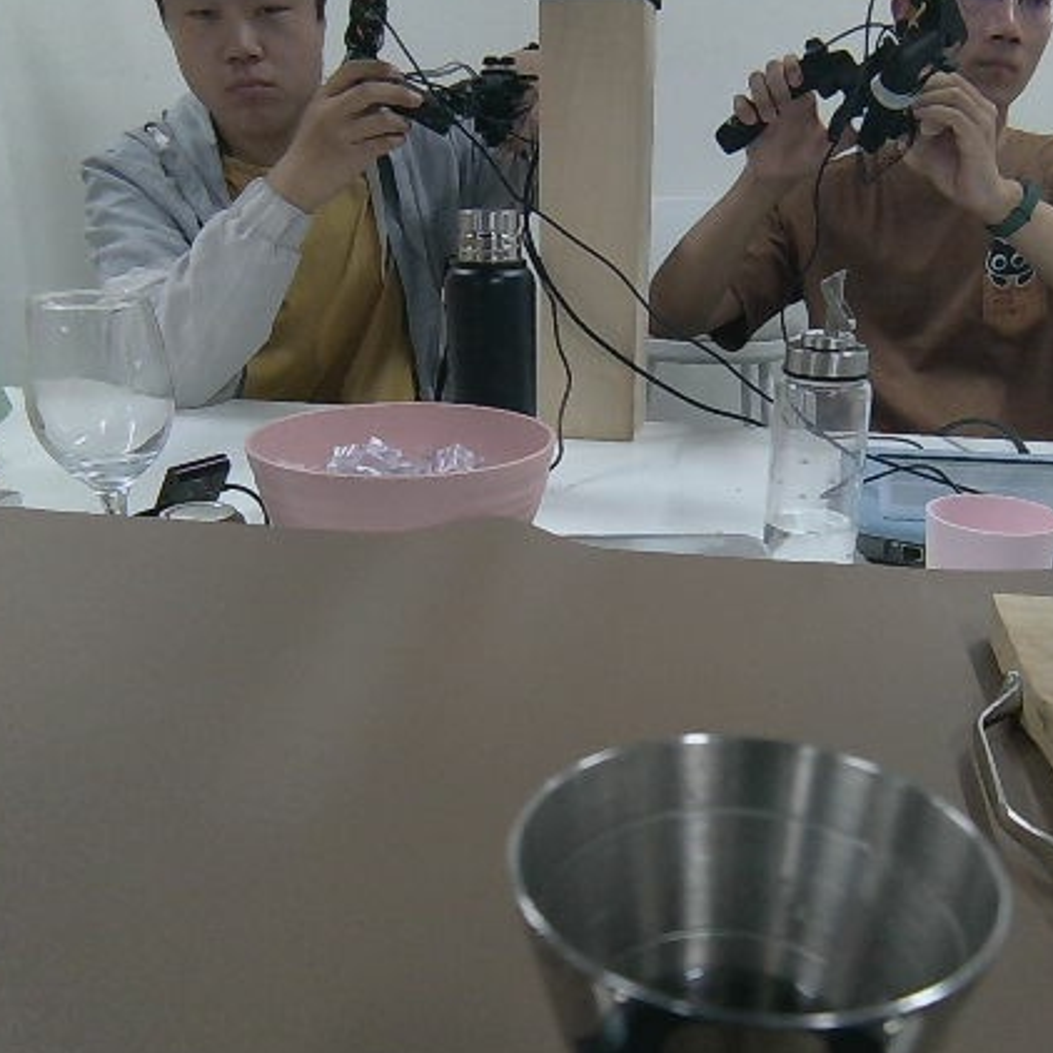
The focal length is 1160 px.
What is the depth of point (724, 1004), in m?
0.131
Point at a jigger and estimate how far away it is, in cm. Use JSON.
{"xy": [757, 914], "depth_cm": 13.3}
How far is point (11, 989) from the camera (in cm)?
25.9
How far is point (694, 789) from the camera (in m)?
0.133
